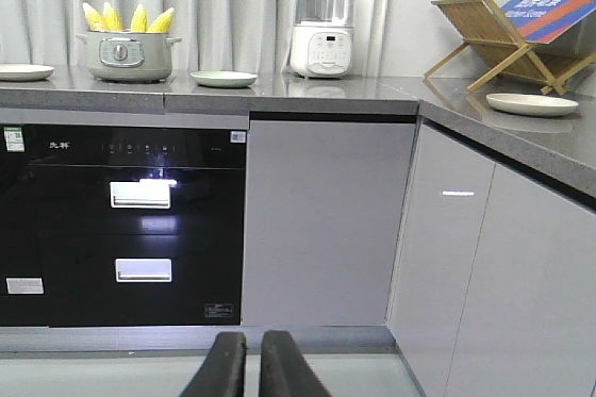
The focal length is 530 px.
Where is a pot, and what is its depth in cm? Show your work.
Pixel: (119, 55)
Endpoints: (86, 55), (170, 58)
Span in the image = sqrt((170 - 86)**2 + (58 - 55)**2) = 84 px
Real span ~ 24.2 cm
Distance from the camera = focal length * real span / span in the image = 530 * 24.2 / 84 = 152.7 cm
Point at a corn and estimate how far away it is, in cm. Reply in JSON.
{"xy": [162, 23], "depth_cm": 161.2}
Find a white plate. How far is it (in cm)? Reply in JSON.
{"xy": [514, 103], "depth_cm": 118.3}
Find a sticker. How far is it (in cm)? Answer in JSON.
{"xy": [13, 132], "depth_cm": 137.1}
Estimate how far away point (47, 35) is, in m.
1.85
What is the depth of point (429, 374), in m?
1.36
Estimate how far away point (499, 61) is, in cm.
175.0
